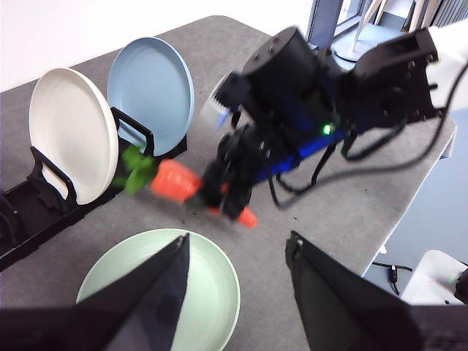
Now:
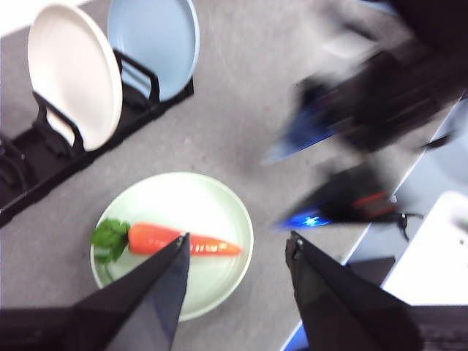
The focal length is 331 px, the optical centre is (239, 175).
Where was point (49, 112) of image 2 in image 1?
[44, 166]
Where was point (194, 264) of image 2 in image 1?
[181, 324]
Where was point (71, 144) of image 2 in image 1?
[64, 198]
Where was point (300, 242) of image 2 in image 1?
on the gripper
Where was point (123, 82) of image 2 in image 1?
[120, 138]
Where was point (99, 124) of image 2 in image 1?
[93, 179]
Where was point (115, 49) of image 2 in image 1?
[113, 107]
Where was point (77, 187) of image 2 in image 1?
[67, 242]
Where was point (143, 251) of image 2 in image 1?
hidden
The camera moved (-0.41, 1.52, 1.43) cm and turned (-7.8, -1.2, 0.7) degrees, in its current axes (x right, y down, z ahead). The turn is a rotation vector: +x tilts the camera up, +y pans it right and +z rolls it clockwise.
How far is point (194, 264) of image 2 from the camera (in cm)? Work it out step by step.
Match in image 1: (181, 324)
Lens distortion: small
Corrected for the turn = (181, 324) rotated by (7.8, 1.2, -0.7) degrees = (192, 273)
Parallax in y = 273 - 264 = 9 px, too small to triangulate
Estimated depth ≈ 42.2 cm
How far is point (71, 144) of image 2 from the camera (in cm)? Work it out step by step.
Match in image 1: (64, 198)
Lens distortion: small
Corrected for the turn = (64, 198) rotated by (7.8, 1.2, -0.7) degrees = (73, 155)
Parallax in y = 155 - 144 = 11 px
Pixels from centre = 155 - 175 = -20 px
Depth = (focal length * move down - pixels from centre * move ahead) / parallax = (331 * 1.52 - (-20) * 1.43) / 11 = (503.12 - (-28.6)) / 11 = 531.72 / 11 = 48.3 cm
